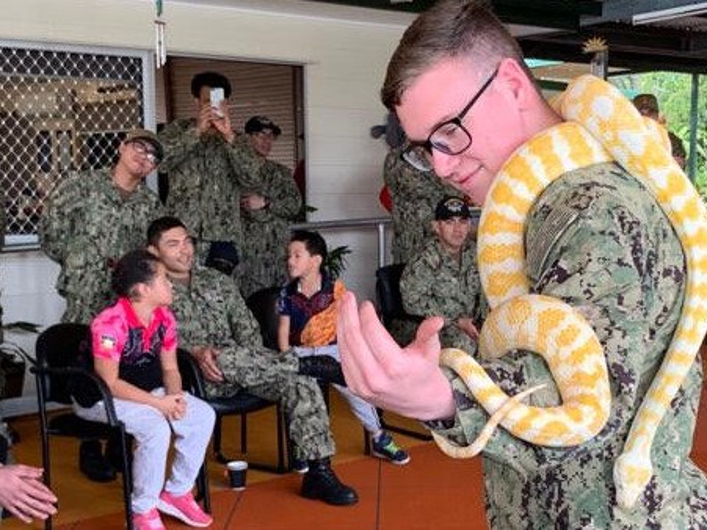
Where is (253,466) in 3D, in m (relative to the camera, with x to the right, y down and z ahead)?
(-0.53, 1.07, 4.97)

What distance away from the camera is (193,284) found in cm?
471

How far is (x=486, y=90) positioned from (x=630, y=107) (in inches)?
7.6

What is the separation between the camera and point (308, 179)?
306 inches

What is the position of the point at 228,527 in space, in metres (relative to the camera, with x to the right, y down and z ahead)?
(-0.54, 1.14, 4.08)

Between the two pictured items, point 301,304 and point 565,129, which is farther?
point 301,304

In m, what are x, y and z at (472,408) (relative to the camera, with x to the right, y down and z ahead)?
(0.12, 0.14, 0.93)

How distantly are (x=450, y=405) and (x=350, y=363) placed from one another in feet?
0.37

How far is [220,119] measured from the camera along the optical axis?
18.3 feet

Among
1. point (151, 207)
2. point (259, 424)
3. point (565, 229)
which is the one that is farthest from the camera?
point (259, 424)

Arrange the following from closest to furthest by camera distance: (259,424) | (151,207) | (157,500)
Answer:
(157,500) < (151,207) < (259,424)

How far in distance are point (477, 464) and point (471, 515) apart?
67 cm

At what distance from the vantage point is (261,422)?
5938 mm

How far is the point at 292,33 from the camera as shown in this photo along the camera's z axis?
7.49m

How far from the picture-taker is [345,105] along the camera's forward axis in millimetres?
7909

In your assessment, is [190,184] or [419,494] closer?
[419,494]

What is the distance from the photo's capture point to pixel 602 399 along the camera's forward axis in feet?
3.08

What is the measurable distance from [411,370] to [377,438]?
4245mm

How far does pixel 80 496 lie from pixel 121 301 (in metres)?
1.08

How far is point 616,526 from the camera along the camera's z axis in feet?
3.70

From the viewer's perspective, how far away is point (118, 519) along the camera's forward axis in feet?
13.9

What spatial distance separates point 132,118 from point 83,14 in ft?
2.52
